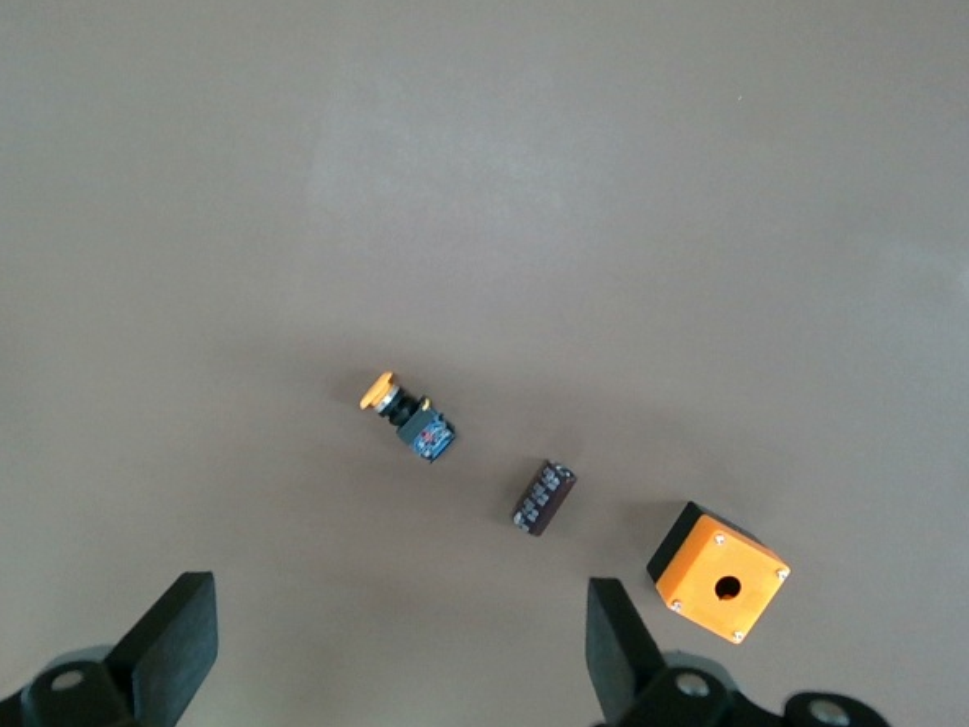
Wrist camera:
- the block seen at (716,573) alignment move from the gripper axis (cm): 22.7 right, 14.8 down
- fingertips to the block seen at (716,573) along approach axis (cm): 32.3
